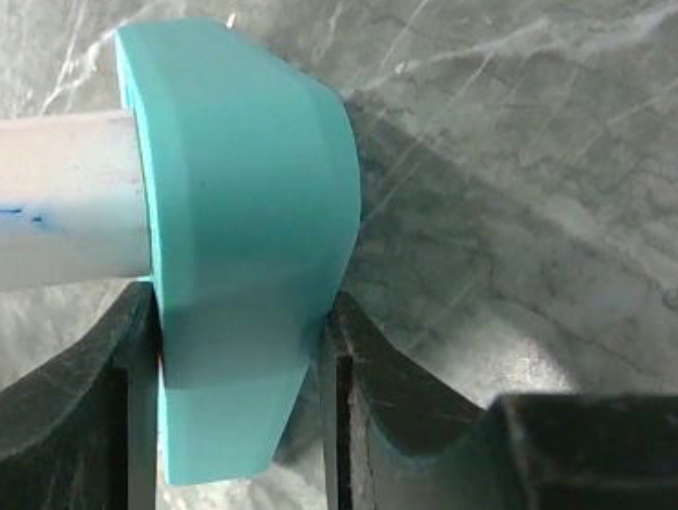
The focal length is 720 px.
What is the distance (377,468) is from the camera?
7.3 centimetres

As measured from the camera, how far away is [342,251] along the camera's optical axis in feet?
0.372

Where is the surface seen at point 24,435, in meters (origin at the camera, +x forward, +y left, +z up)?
(0.076, 0.034, -0.020)

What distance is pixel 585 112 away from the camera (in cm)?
14.4

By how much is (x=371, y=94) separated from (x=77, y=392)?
0.122m

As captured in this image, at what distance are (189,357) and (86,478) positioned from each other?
0.053m

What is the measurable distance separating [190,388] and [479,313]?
0.066 meters

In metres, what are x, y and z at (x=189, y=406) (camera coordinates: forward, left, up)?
(0.158, 0.033, -0.033)

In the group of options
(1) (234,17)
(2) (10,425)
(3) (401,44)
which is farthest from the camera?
(1) (234,17)

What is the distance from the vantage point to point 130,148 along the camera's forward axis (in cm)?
12.0

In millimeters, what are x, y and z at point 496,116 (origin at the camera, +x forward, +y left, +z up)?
(160, -34, 31)

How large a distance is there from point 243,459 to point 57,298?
210mm

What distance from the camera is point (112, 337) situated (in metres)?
0.116

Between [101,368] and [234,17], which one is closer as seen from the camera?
[101,368]

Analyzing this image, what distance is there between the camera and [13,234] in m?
0.112

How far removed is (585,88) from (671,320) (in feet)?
0.154

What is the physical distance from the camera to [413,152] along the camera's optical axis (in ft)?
0.586

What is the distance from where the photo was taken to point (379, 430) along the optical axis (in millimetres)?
76

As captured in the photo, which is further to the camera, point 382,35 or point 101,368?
point 382,35

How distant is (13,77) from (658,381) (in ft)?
1.358

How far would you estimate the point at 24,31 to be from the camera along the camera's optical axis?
16.06 inches

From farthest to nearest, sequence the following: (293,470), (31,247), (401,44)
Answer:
(293,470) → (401,44) → (31,247)
